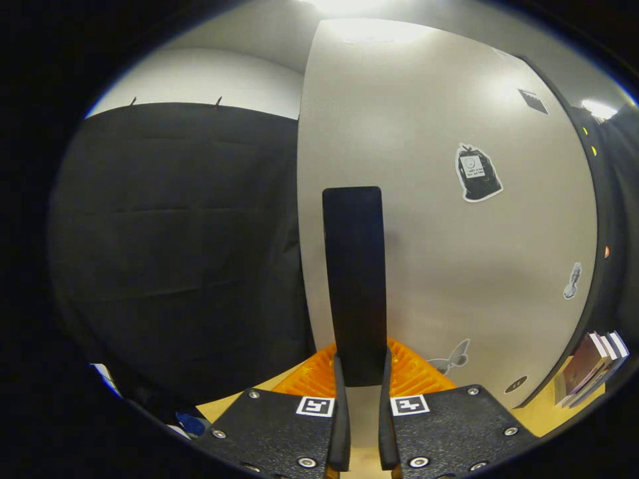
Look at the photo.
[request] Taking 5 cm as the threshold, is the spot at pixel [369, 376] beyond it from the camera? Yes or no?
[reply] yes
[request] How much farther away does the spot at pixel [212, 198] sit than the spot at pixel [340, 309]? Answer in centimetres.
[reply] about 79.5 cm
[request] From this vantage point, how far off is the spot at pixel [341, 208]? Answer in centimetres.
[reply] about 11.2 cm
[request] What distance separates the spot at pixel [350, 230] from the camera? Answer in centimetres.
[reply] about 11.1 cm
